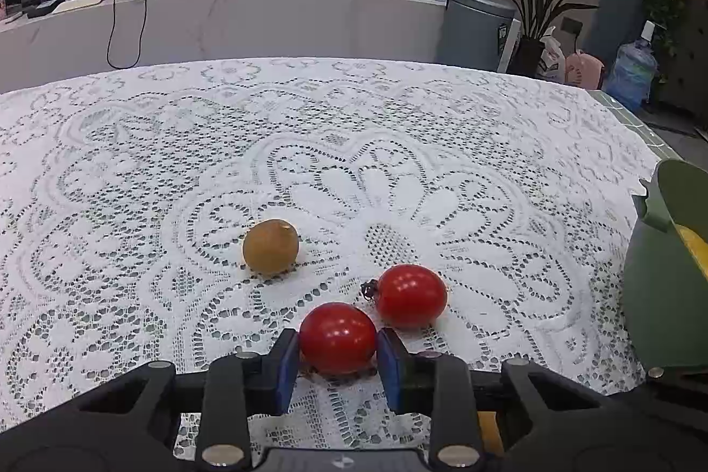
- In the frame, is the bowl at <663, 309> to the right or to the left of the brown fruit at <270, 254>?
- right
- Can you tell me if the brown fruit at <270, 254> is too wide for a gripper that opens to 1 centimetre?
- yep
